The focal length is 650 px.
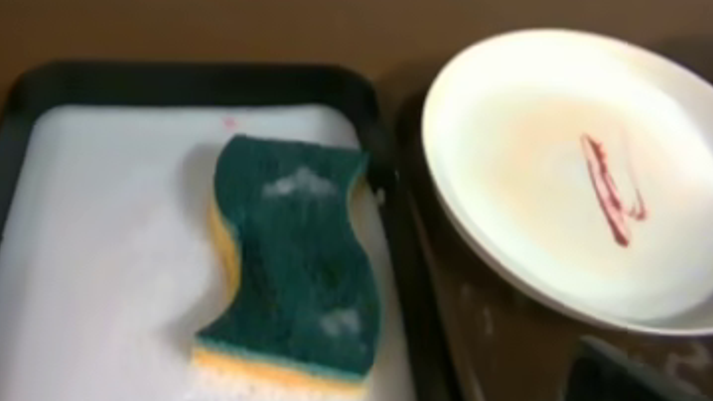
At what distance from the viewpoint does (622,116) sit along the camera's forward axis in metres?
0.39

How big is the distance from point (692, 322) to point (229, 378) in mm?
203

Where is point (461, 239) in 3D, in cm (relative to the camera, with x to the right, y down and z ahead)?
(5.0, 1.8, 33.4)

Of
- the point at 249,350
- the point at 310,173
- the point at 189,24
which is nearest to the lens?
the point at 249,350

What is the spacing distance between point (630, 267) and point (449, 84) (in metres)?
0.12

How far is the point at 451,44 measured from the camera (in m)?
0.45

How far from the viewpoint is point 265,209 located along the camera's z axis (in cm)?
28.2

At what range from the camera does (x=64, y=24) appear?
0.39m

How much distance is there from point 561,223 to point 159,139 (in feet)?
0.68

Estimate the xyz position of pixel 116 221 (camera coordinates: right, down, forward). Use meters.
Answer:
(-0.111, 0.010, 0.287)

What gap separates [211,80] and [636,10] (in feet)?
1.12

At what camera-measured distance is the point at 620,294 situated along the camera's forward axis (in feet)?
1.07

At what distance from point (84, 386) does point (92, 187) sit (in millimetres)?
99

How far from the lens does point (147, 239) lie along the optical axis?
11.19 inches

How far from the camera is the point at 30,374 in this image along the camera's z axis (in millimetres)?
235

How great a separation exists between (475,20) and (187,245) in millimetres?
284

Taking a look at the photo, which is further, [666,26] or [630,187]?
[666,26]

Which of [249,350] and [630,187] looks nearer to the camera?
[249,350]

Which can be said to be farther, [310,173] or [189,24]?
[189,24]

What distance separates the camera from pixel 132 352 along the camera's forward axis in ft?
0.82

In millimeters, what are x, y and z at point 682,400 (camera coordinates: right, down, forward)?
(36, 22, 82)

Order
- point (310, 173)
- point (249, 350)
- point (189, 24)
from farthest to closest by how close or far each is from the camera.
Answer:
point (189, 24), point (310, 173), point (249, 350)

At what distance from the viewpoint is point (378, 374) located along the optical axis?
0.873 feet
